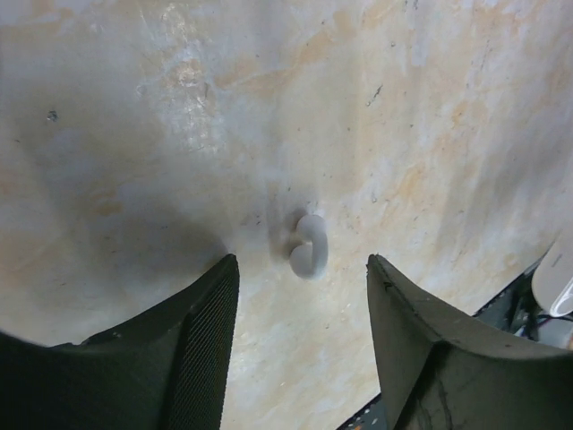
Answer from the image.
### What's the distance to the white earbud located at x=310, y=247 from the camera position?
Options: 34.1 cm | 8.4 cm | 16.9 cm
16.9 cm

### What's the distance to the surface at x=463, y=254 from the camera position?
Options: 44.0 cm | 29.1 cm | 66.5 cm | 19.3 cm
29.1 cm

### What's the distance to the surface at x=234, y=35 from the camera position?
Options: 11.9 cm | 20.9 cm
11.9 cm

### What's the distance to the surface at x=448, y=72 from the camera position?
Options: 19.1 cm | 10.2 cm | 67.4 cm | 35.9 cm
19.1 cm

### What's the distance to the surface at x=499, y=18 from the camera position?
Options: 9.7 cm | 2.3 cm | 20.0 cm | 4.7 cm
20.0 cm

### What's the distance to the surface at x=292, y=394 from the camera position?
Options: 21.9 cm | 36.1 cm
21.9 cm

